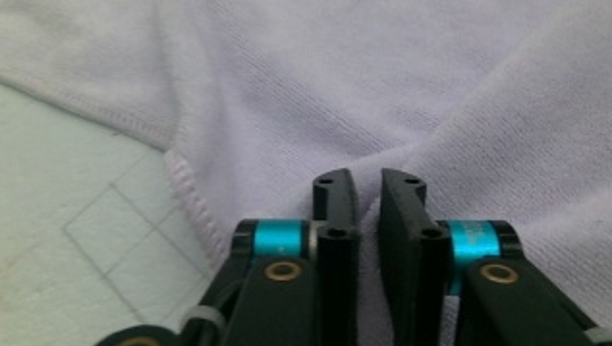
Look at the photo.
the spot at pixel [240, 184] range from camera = 5 inches
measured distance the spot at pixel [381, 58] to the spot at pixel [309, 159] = 2 inches
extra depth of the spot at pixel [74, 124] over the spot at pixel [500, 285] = 4 inches
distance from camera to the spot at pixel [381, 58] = 6 inches
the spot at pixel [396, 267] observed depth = 3 inches
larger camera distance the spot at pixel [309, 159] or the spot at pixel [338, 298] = the spot at pixel [309, 159]
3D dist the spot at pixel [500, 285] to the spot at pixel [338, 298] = 1 inch
